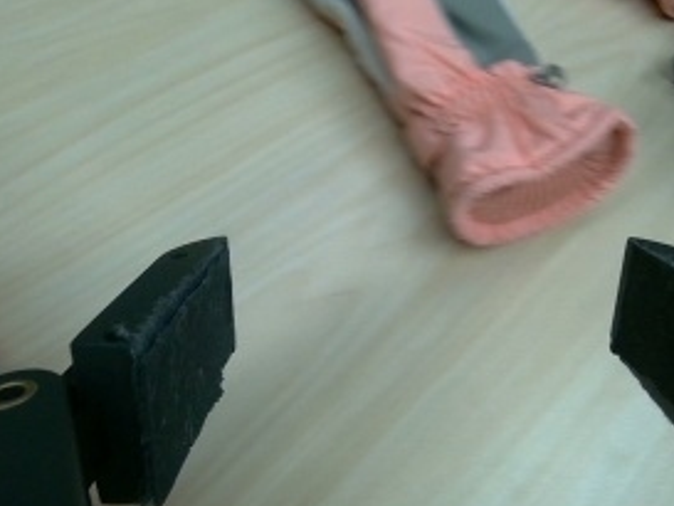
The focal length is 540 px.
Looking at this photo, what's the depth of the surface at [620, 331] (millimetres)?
95

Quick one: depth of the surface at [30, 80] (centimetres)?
25.3

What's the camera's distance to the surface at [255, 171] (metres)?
0.246

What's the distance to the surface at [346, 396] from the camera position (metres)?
0.207

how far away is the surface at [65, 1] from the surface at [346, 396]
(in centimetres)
24.0

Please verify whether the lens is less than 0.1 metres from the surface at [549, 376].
No

